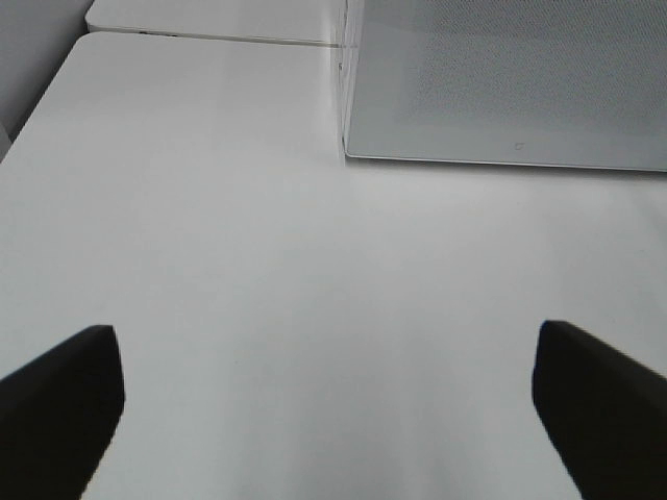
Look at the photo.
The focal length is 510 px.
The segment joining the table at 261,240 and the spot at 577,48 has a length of 30.3 cm.
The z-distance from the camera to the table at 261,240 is 45.0 cm.
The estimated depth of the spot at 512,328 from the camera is 39.5 cm.
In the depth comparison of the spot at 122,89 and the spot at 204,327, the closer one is the spot at 204,327.
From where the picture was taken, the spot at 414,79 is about 43.8 cm away.
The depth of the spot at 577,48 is 41.5 cm.
